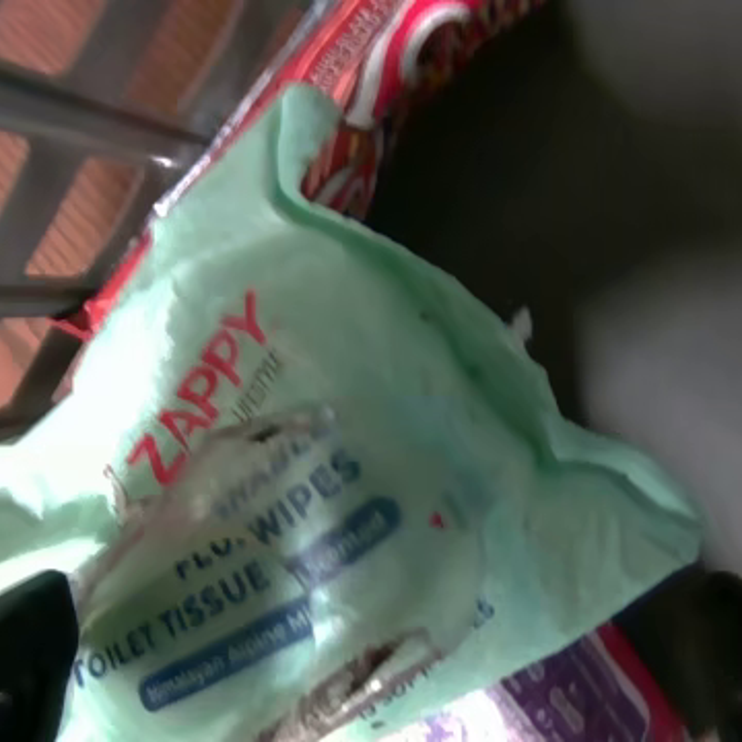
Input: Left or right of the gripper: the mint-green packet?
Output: left
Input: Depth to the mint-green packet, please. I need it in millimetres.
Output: around 78 mm
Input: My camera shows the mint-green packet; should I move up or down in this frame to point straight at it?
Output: up
